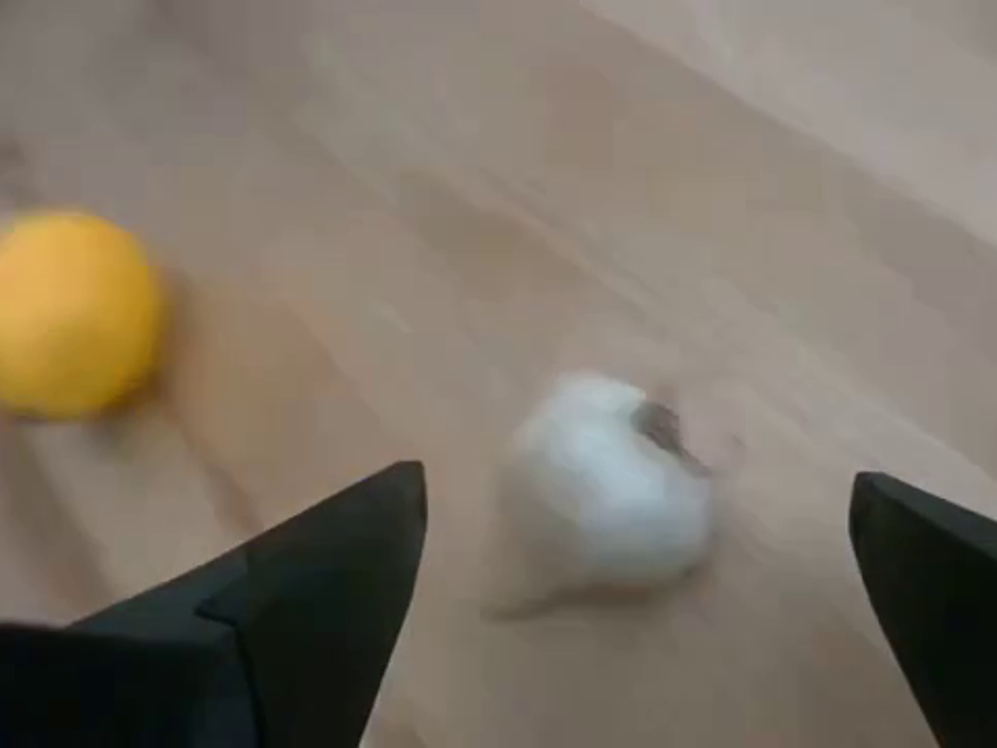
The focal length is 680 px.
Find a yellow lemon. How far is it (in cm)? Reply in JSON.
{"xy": [52, 312], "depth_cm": 18.9}
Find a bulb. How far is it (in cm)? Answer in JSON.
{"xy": [605, 501], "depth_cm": 13.9}
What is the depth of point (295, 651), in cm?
6.7
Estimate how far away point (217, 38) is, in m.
0.272
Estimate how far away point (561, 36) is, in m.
0.223
